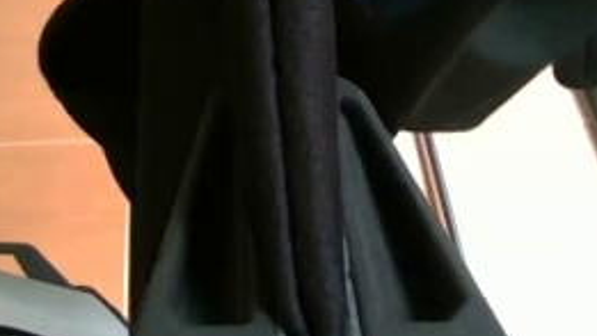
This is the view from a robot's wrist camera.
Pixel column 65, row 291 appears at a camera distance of 3 feet.
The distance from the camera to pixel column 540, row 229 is 5 feet.
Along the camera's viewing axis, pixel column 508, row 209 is 5 feet out.
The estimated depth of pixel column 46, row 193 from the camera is 4 feet.
